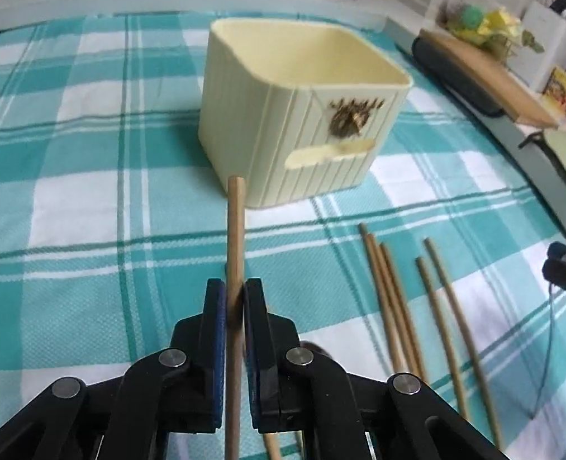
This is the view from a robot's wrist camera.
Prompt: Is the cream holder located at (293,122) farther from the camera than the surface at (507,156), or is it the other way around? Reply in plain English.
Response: The surface at (507,156) is farther.

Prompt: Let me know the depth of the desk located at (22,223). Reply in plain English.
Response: It's 225mm away.

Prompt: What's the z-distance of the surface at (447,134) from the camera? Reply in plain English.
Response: The surface at (447,134) sits about 485mm away.

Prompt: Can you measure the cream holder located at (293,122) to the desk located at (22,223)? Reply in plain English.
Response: That's roughly 232mm.

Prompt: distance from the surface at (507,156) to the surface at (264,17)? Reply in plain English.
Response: Roughly 531mm in a straight line.

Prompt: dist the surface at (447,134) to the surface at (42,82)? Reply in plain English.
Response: The distance is about 592mm.

